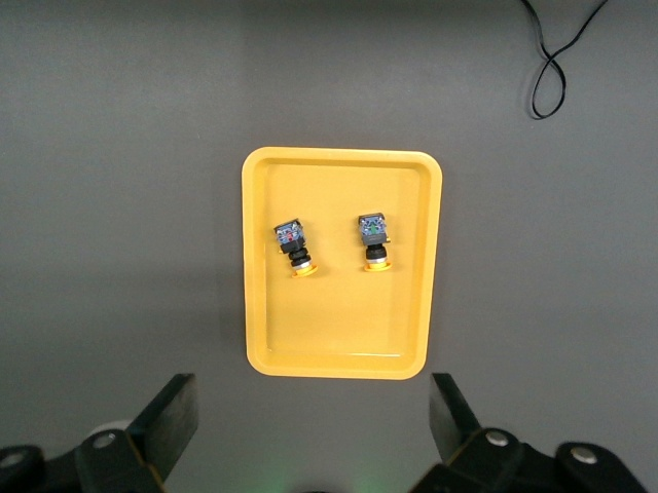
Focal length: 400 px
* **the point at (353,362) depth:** 24.0 inches
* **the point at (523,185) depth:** 21.7 inches
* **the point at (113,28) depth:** 20.3 inches
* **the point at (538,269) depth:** 22.8 inches
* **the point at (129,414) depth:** 25.6 inches
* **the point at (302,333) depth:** 24.0 inches
